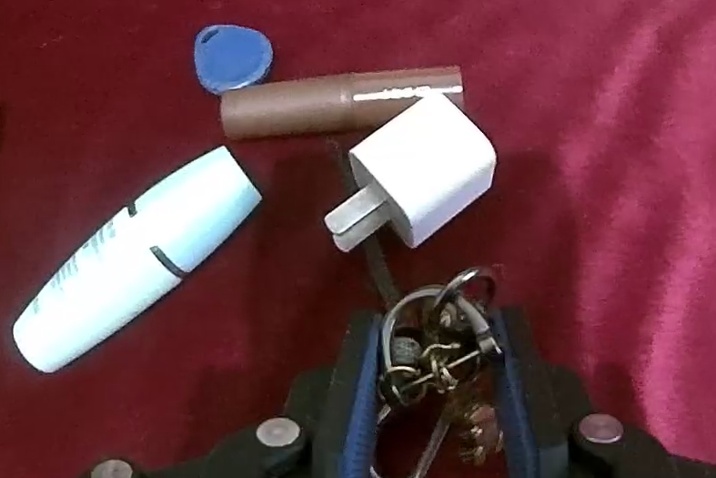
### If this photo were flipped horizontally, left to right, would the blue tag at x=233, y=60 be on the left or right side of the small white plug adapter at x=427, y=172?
right

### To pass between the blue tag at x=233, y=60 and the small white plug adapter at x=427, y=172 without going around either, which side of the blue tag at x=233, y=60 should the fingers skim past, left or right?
right

